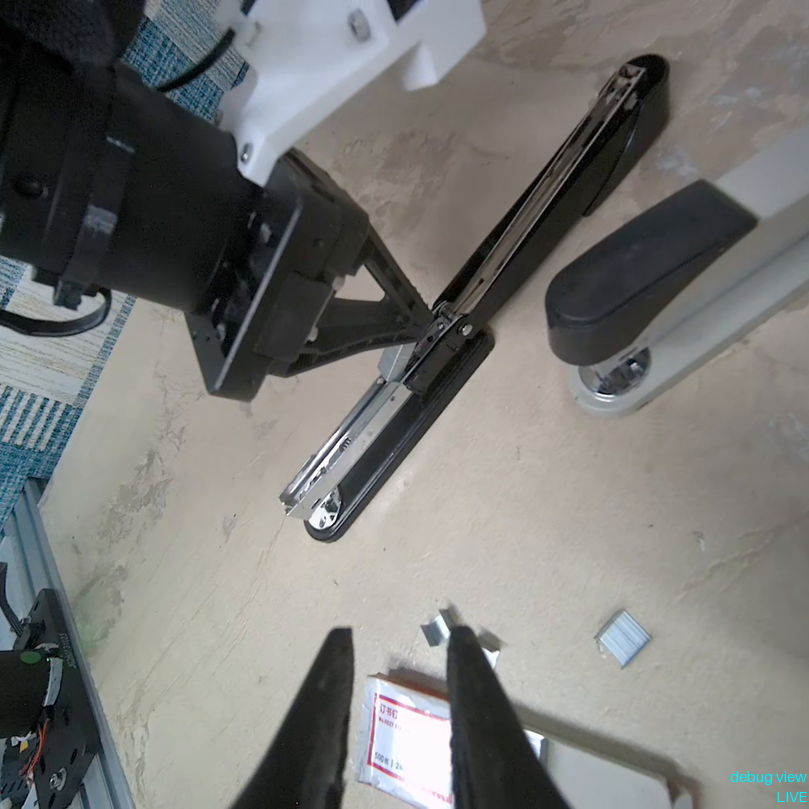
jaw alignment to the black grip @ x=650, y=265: 0.081 m to the right, 0.058 m up
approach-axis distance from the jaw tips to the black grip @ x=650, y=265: 0.083 m
